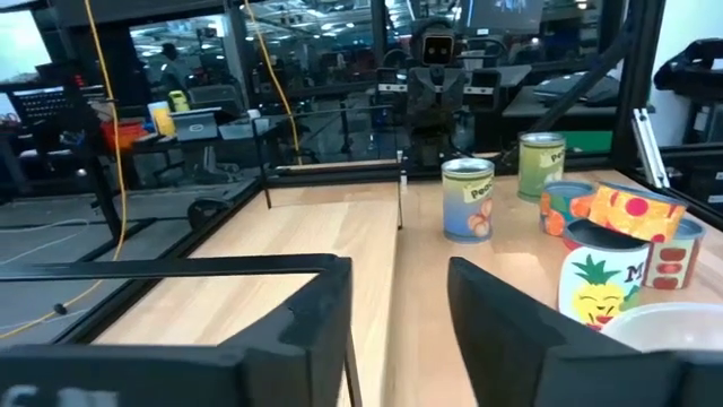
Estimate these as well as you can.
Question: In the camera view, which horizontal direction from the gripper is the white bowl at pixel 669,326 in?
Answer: right

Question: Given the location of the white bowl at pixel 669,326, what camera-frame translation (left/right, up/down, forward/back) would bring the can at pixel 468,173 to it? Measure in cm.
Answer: right 9.6; down 12.9; back 18.6

